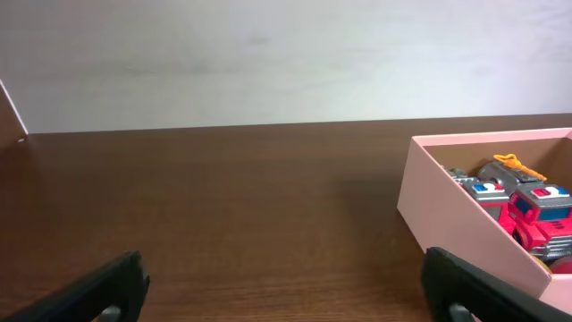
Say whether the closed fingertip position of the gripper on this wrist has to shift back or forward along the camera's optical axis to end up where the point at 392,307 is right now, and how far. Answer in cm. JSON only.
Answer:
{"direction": "forward", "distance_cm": 16.1}

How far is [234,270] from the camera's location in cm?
29.6

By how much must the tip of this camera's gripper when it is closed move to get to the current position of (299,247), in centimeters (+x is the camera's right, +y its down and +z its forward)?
(1.4, 6.1, 22.6)

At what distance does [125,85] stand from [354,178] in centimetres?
48.0

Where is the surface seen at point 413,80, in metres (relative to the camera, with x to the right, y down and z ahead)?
(0.252, -0.164, 0.579)

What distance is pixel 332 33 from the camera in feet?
1.749

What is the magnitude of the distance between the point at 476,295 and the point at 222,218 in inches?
12.84

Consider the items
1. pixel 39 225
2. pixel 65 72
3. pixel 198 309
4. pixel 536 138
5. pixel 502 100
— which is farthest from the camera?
pixel 502 100

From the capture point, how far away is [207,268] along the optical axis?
0.300 metres

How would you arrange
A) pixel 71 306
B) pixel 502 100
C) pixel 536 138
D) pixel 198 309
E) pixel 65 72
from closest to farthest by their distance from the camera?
pixel 71 306
pixel 198 309
pixel 536 138
pixel 65 72
pixel 502 100

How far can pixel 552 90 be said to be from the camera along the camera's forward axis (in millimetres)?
594

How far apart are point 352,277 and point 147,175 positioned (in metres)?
0.350

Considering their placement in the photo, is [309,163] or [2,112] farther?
[2,112]

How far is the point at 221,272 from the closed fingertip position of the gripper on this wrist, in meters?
0.226

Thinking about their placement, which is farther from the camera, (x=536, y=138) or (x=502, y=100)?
(x=502, y=100)

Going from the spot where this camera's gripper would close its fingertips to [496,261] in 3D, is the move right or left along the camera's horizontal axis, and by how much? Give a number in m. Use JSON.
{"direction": "right", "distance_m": 0.150}

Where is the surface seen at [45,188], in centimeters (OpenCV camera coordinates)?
(-37.2, 4.0, 44.0)

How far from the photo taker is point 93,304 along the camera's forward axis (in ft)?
0.230

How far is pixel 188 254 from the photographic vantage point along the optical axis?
317 mm

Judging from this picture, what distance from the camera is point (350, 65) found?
1.848 feet

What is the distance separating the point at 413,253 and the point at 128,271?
0.969ft

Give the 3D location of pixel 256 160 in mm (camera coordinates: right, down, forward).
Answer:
(-54, -2, 491)

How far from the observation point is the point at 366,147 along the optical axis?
51.9 centimetres

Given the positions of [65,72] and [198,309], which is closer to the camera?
[198,309]

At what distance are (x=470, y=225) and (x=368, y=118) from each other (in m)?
0.414

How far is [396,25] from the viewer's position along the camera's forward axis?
528 mm

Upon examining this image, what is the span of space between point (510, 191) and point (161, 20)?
583 mm
